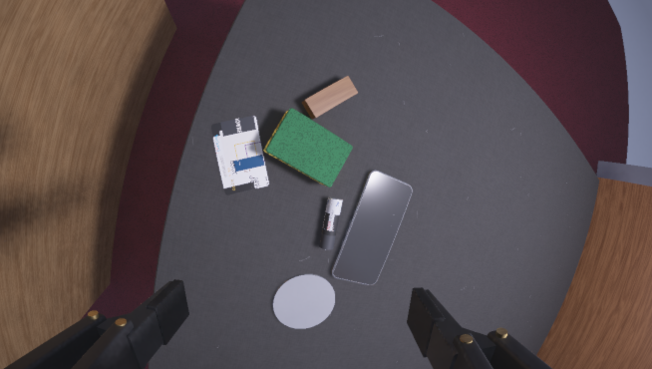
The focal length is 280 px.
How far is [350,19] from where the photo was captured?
334 millimetres

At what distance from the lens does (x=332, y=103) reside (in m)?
0.321

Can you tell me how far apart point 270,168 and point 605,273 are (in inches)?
42.16

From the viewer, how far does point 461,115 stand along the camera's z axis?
1.333 feet

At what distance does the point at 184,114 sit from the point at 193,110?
33mm

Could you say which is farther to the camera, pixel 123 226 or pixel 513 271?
pixel 123 226

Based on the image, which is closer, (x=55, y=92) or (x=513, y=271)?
(x=55, y=92)

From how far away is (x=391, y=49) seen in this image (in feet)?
1.171

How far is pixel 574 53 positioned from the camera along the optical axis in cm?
154.8

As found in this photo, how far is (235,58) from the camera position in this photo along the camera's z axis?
0.298 meters

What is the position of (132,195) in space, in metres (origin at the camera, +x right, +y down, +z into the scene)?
(-0.664, 0.031, 0.790)

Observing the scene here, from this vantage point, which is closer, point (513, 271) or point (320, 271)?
point (320, 271)

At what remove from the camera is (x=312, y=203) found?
1.141ft

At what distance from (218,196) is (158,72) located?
752 millimetres

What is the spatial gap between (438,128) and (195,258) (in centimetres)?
38.6

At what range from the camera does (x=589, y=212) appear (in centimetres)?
65.2

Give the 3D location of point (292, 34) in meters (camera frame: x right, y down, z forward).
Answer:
(-0.041, -0.190, 0.315)
